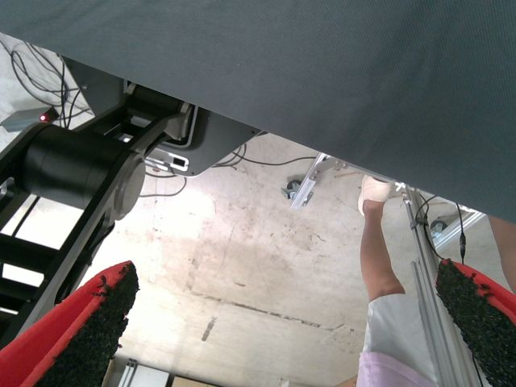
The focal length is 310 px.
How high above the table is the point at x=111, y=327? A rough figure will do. Its height is 163 mm.
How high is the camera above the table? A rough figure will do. It's 191 mm up.
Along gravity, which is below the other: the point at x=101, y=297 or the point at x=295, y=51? The point at x=295, y=51 is lower.
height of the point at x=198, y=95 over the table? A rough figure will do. It's 0 mm up.
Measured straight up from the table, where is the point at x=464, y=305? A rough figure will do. Its height is 145 mm.
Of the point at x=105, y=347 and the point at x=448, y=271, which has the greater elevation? The point at x=105, y=347 is higher.
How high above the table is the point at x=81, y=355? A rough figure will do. Its height is 173 mm.
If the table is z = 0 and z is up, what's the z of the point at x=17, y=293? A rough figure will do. It's 37 mm up.
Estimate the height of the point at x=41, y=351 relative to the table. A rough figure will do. It's 175 mm up.
